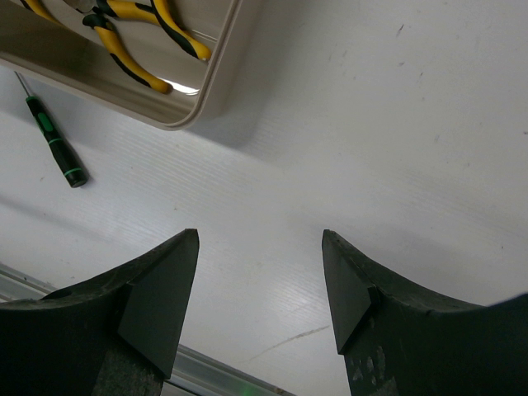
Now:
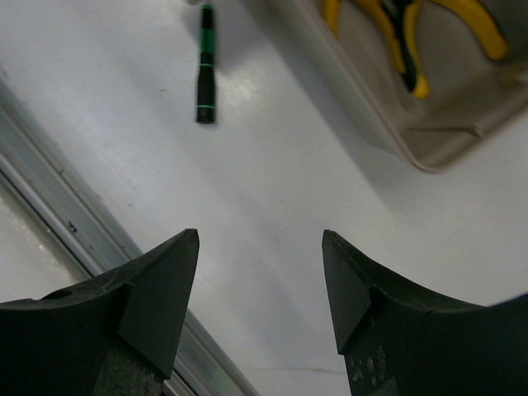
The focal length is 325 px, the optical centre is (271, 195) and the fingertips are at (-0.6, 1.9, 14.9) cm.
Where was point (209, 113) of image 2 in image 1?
[77, 174]
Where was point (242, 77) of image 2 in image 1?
[96, 134]
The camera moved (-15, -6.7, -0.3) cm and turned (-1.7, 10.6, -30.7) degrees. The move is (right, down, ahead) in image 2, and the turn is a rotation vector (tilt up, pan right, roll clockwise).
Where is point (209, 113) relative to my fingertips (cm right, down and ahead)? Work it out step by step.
In image 1: (77, 174)
Lens distortion: small
With the camera's turn undone = (77, 174) rotated by (1.7, -10.6, 30.7) degrees = (34, 34)
Shift in x = 34 - 209 = -175 px
Pixels from centre = 34 - 271 = -237 px
Depth = (focal length * move right - pixels from centre * move ahead) / shift = (325 * (-15) - (-237) * (-0.3)) / (-175) = (-4875 - 71.1) / (-175) = -4946.1 / (-175) = 28.3 cm
Right of the camera = (x - centre x) * depth / focal length = (209 - 271) * 28.3 / 325 = -5.4 cm
Down from the camera = (y - centre y) * depth / focal length = (113 - 195) * 28.3 / 325 = -7.1 cm
Offset = (right, down, depth) - fingertips = (-5.4, -7.1, 28.3) - (-0.6, 1.9, 14.9) = (-4.8, -9.0, 13.4) cm
Between the fingers? no
